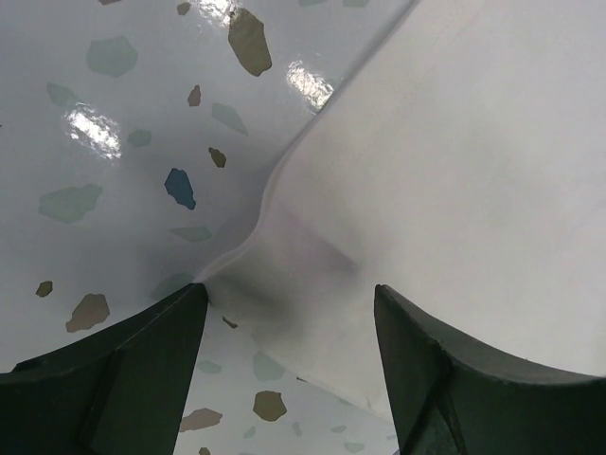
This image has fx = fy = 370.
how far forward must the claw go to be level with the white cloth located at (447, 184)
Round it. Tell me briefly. Something like 0.04 m.
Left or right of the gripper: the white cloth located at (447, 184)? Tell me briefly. Should be right.
